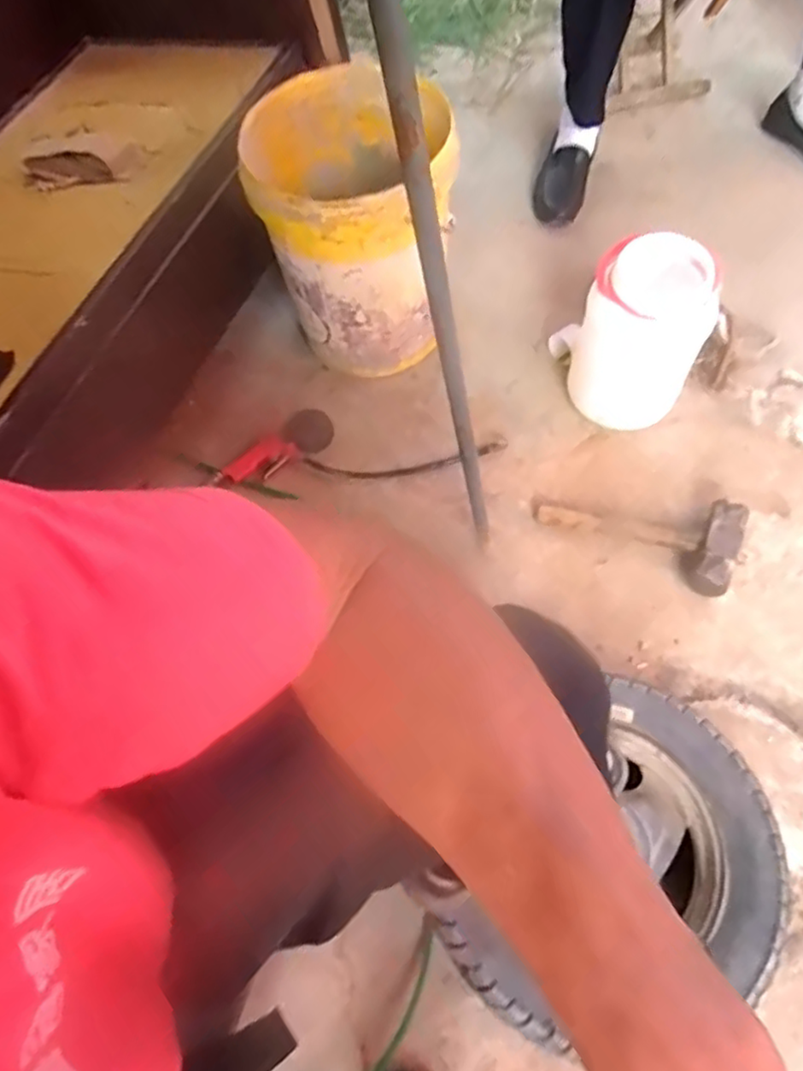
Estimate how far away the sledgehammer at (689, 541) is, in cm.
97.3
